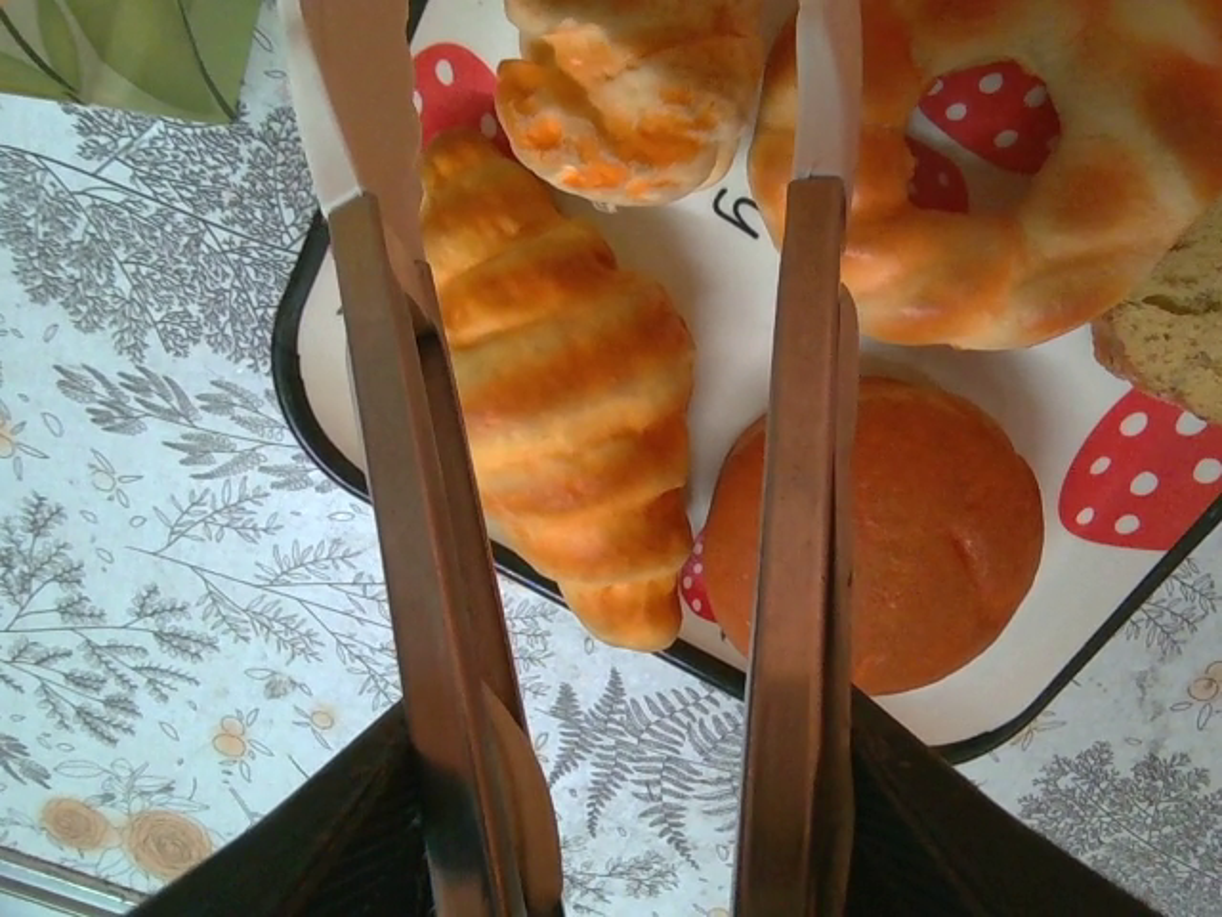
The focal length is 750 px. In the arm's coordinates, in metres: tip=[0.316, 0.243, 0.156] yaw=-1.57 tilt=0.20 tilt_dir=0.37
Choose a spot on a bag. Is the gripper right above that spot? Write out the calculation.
Bag: pixel (167, 58)
Where the gripper would land: (652, 480)
Gap right in the picture ≈ -0.113 m
Gap up in the picture ≈ 0.103 m
Picture right, in the arm's axes = (cos(yaw), sin(yaw)) = (cos(-1.57), sin(-1.57)) = (0.001, -1.000)
Picture up, in the arm's axes = (-sin(yaw), cos(yaw)) = (1.000, 0.001)
Move = gap right · picture right + gap up · picture up = -0.113 · (0.001, -1.000) + 0.103 · (1.000, 0.001) = (0.103, 0.113) m
Target = tip + move = (0.316, 0.243) + (0.103, 0.113) = (0.419, 0.356) m
Distance to move = √(0.103² + 0.113²) = 0.153 m
Lined up (within 0.02 m)? 0.153 ≥ 0.02, so no
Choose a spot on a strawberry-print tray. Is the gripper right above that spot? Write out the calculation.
Strawberry-print tray: pixel (1127, 467)
Where the gripper would land: (652, 480)
Gap right in the picture ≈ 0.142 m
Gap up in the picture ≈ -0.007 m
Picture right, in the arm's axes = (cos(yaw), sin(yaw)) = (cos(-1.57), sin(-1.57)) = (0.001, -1.000)
Picture up, in the arm's axes = (-sin(yaw), cos(yaw)) = (1.000, 0.001)
Move = gap right · picture right + gap up · picture up = 0.142 · (0.001, -1.000) + (-0.007) · (1.000, 0.001) = (-0.007, -0.142) m
Target = tip + move = (0.316, 0.243) + (-0.007, -0.142) = (0.309, 0.101) m
Distance to move = √((-0.007)² + (-0.142)²) = 0.142 m
Lined up (within 0.02 m)? 0.142 ≥ 0.02, so no
